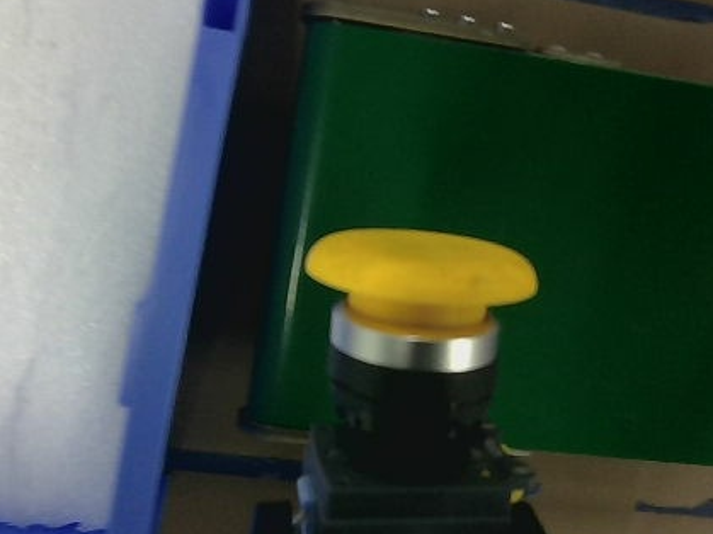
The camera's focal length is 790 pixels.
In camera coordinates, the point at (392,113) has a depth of 28.3 cm.
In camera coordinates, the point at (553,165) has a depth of 29.6 cm.
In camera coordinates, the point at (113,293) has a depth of 31.1 cm.
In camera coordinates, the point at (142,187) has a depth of 30.9 cm.
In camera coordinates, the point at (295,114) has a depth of 28.4 cm.
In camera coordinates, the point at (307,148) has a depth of 28.0 cm.
